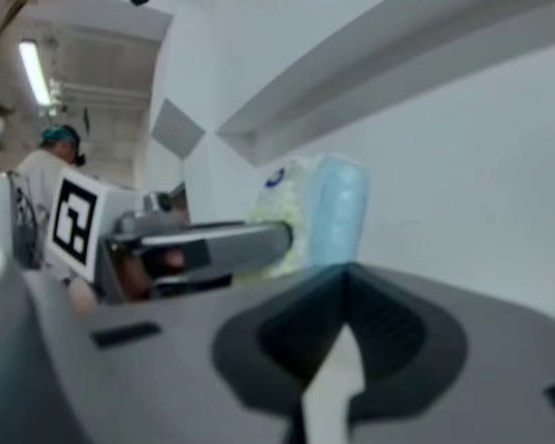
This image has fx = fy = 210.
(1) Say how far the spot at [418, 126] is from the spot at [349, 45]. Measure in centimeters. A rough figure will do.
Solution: Roughly 24 cm.
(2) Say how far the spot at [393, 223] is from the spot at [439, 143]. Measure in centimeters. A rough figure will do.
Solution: Roughly 22 cm.
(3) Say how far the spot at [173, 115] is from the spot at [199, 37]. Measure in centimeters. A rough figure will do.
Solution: Roughly 39 cm.
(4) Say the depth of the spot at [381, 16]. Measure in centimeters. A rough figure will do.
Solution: Roughly 24 cm.
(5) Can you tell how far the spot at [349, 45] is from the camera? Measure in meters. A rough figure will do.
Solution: Roughly 0.33 m.
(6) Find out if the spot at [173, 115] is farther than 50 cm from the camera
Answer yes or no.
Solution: Yes.
